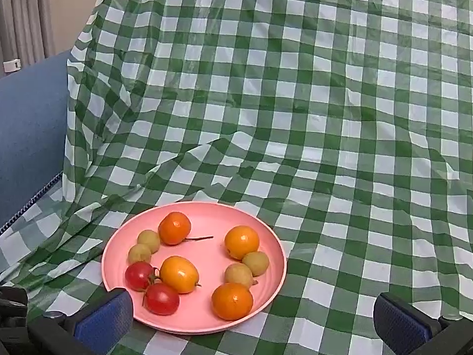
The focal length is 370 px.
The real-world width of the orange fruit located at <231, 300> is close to 39 mm.
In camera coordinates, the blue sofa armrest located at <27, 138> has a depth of 414 mm.
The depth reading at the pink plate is 353 mm.
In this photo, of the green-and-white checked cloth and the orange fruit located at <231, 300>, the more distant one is the green-and-white checked cloth.
